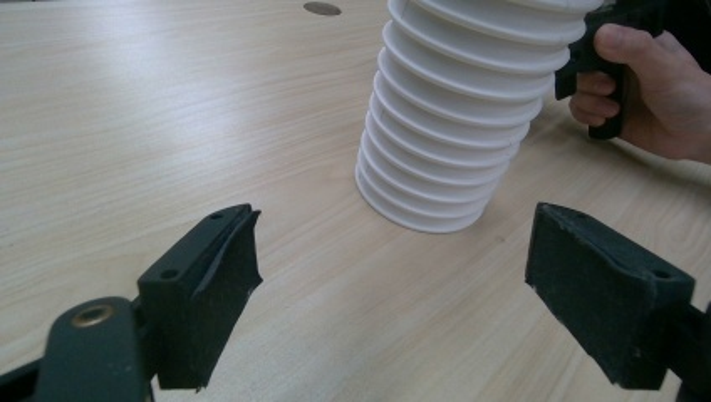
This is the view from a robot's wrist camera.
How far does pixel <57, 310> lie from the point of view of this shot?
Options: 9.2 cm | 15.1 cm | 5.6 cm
15.1 cm
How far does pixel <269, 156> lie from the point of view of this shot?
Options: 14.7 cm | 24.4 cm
24.4 cm
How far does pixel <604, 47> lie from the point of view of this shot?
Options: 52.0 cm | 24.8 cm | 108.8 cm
24.8 cm
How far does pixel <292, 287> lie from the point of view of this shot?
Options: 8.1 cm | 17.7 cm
17.7 cm
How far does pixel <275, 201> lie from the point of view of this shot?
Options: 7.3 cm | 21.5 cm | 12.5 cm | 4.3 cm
21.5 cm
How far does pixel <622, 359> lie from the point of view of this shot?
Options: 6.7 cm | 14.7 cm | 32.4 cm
6.7 cm
